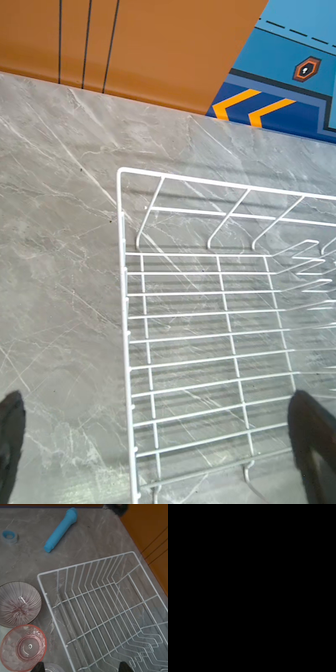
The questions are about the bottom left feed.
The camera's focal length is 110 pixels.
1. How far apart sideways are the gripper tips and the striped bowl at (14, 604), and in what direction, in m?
0.196 to the left
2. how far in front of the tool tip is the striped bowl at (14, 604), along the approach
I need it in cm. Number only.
23.4
